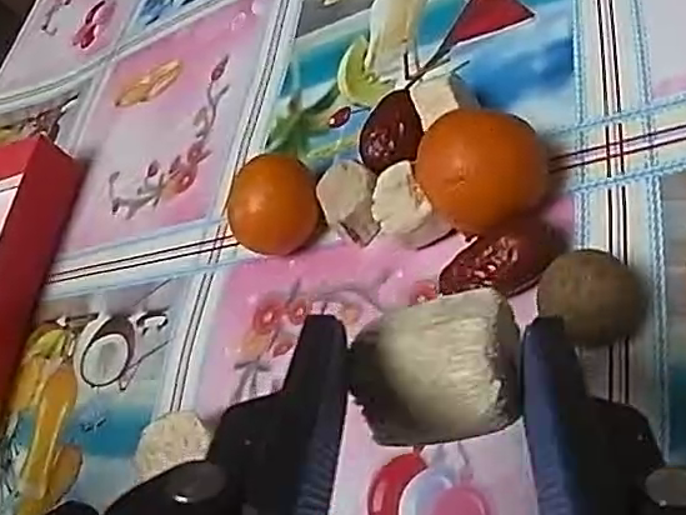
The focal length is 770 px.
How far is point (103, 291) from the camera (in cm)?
27.9
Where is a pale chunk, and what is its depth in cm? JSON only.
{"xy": [435, 366], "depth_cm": 11.9}
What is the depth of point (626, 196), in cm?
18.2
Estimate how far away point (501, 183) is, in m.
0.177
